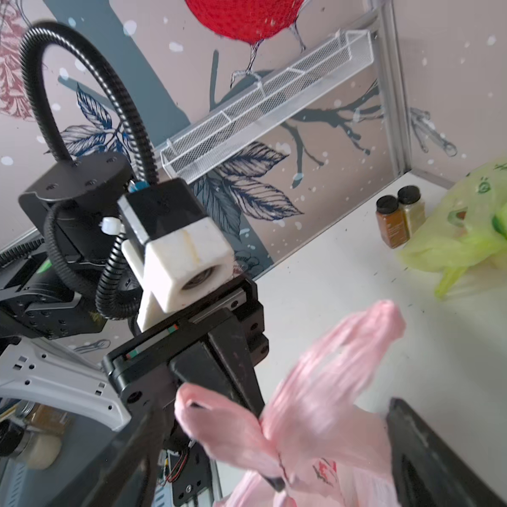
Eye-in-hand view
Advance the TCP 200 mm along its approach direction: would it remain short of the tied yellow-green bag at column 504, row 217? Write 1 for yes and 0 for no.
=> 1
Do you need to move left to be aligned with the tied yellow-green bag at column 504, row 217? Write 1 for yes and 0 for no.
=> 0
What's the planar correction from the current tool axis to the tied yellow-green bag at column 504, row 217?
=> 293 mm right; 39 mm down
